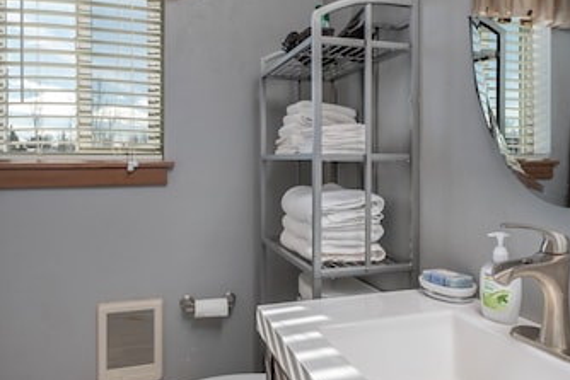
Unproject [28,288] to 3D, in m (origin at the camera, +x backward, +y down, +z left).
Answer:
(-1.77, 0.33, 0.88)

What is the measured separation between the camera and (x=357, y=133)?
132 centimetres

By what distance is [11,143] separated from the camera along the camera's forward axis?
68.6 inches

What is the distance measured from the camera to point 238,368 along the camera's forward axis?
1991 millimetres

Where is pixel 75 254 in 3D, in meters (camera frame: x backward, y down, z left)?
(-1.79, 0.22, 0.74)

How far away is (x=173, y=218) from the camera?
188 centimetres

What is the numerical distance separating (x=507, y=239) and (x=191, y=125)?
1249 millimetres

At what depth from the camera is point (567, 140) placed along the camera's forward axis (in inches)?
32.6

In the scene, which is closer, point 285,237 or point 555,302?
point 555,302

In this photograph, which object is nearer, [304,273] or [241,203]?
[304,273]

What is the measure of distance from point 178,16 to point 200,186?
657 millimetres

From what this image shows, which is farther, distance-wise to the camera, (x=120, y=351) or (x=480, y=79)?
(x=120, y=351)

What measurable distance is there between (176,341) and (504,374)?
4.41 ft

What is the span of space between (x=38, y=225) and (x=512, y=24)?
162cm

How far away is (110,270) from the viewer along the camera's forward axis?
1.83 meters

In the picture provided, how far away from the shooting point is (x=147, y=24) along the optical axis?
1832mm

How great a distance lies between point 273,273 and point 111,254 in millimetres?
617

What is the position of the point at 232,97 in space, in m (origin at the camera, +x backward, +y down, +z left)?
(-1.90, -0.37, 0.20)

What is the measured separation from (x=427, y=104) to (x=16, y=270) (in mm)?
1479

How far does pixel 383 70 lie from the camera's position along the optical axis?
1478 millimetres

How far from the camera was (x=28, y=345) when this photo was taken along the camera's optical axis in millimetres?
1783

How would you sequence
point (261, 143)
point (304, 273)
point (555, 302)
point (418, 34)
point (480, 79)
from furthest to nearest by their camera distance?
point (261, 143) > point (304, 273) > point (418, 34) > point (480, 79) > point (555, 302)

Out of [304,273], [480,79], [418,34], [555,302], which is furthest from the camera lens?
[304,273]
